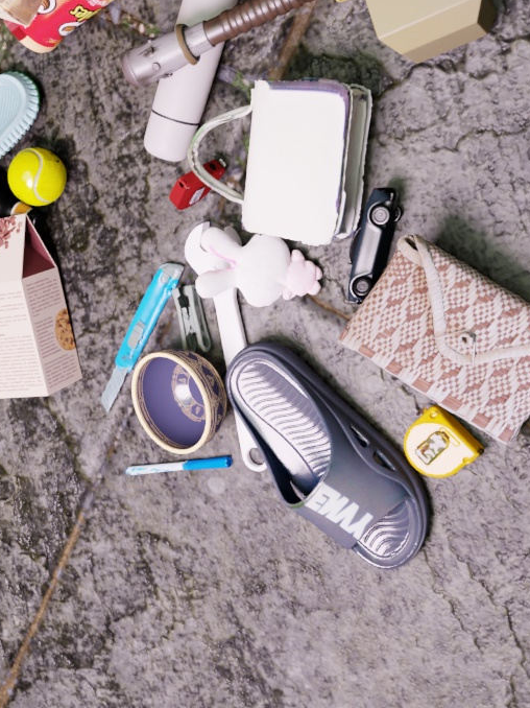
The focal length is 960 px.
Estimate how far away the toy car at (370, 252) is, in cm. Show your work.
Edge pixels: (390, 187), (354, 302)
Actual size ≈ 11.4 cm
Size in pixels = sqrt((390 - 354)^2 + (302 - 187)^2) = 121 px
Distance from the camera = focal length * actual size / size in pixels = 960 * 11.4 / 121 = 90.4 cm
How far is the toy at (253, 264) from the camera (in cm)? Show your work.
Edge pixels: (186, 255), (320, 285)
Actual size ≈ 13.9 cm
Size in pixels = sqrt((320 - 186)^2 + (285 - 255)^2) = 137 px
Distance from the camera = focal length * actual size / size in pixels = 960 * 13.9 / 137 = 97.4 cm
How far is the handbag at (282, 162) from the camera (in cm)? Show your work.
Edge pixels: (187, 155), (366, 155)
Actual size ≈ 17.3 cm
Size in pixels = 366 - 187 = 179 px
Distance from the camera = focal length * actual size / size in pixels = 960 * 17.3 / 179 = 92.8 cm
